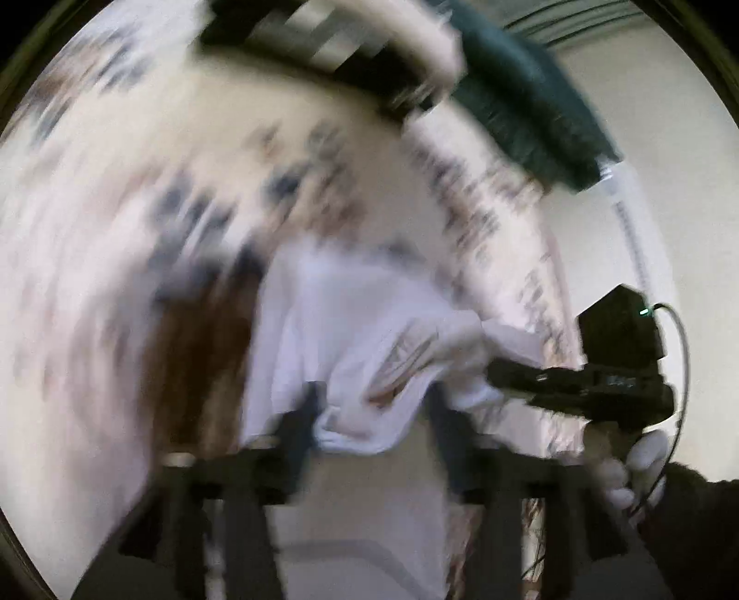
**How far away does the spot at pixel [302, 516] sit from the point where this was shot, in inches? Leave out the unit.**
6.6

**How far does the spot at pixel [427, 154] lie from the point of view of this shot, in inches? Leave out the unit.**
13.8

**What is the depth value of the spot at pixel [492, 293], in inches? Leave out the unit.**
15.4

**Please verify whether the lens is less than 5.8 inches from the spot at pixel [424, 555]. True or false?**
False

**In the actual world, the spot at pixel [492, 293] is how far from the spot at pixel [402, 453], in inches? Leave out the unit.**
10.5

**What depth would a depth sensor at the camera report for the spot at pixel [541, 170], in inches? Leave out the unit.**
24.9

